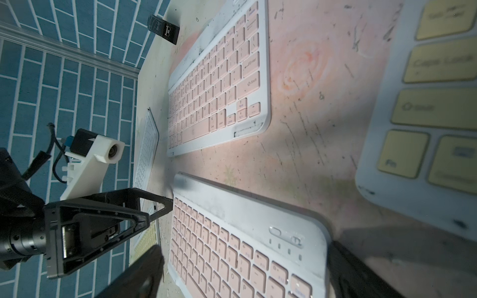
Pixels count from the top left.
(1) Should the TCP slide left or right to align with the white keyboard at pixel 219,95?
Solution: From what I can see, left.
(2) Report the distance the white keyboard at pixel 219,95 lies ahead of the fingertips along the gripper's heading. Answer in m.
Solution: 0.140 metres or so.
